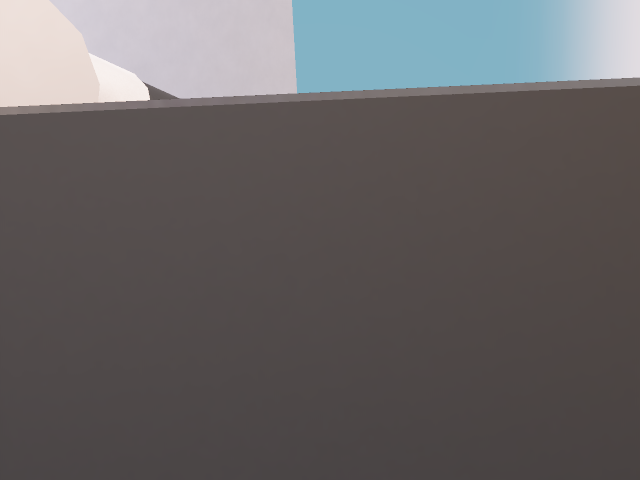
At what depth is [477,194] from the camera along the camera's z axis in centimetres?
25.6

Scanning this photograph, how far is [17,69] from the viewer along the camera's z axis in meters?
0.320

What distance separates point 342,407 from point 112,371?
7.3 cm

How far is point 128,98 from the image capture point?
0.379m

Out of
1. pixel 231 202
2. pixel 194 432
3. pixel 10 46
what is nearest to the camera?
pixel 231 202

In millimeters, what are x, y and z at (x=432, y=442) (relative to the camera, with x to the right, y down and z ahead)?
(35, 64, 278)

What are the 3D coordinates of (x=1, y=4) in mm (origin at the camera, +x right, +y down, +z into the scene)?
(-113, -83, 313)

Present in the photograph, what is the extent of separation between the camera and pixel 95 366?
0.275 metres

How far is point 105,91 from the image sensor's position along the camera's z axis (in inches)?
14.56

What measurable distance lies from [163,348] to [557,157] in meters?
0.131

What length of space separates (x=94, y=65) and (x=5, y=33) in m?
0.060

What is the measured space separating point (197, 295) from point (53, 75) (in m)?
0.115

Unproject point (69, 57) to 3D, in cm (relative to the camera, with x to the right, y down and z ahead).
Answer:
(-9.3, -6.8, 32.8)

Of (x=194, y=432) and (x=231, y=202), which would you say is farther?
(x=194, y=432)

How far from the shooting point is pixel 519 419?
27.5 cm

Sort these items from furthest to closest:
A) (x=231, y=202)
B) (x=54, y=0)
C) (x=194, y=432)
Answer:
(x=54, y=0), (x=194, y=432), (x=231, y=202)

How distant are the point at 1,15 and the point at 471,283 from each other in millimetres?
190

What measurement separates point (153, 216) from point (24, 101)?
9.7 centimetres

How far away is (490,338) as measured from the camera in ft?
0.879

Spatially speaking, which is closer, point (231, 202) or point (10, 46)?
point (231, 202)

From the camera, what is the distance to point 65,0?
4.575 metres

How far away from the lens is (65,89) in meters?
0.330
